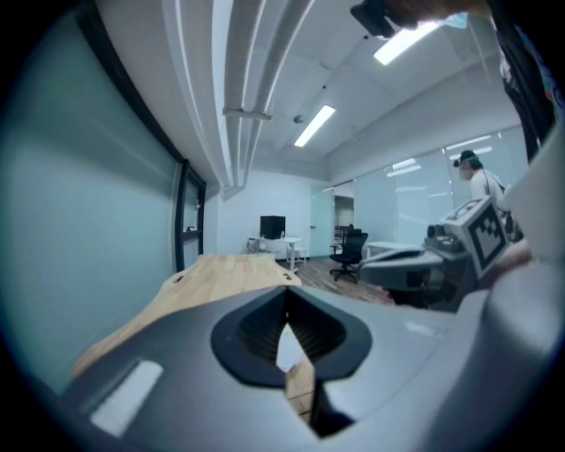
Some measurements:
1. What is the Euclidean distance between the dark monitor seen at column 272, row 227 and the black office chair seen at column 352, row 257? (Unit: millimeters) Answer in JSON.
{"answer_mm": 1777}
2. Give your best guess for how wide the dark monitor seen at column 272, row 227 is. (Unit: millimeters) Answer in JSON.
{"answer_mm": 536}
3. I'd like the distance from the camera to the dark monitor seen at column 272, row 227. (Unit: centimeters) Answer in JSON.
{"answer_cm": 268.0}
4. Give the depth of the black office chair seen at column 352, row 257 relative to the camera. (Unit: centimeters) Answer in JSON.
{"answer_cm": 252.4}
